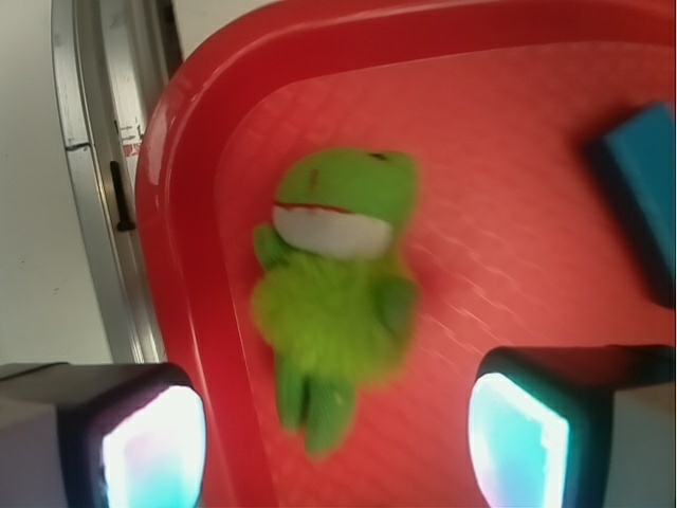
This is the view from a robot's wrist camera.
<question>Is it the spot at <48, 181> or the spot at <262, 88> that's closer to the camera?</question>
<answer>The spot at <262, 88>.</answer>
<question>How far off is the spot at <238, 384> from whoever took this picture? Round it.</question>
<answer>~12 centimeters.</answer>
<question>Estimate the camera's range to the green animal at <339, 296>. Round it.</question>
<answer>~8 centimeters.</answer>
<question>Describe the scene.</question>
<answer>A green plush toy with a fuzzy body and a white mouth area lies in a red tray, with a blue block-like object off to the right. Two gripper fingers with shiny, glowing pads reach in from the bottom corners. A metal rail runs along a pale surface on the left.</answer>
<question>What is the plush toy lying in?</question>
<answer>The plush toy is lying in a red tray.</answer>
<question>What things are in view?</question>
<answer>A green plush toy, a red tray, a blue block-like object, a metal rail and two gripper fingers are in view.</answer>
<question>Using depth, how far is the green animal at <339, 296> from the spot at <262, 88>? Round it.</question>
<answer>~7 centimeters.</answer>
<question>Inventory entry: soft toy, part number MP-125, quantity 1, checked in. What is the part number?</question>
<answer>The part number is MP-125.</answer>
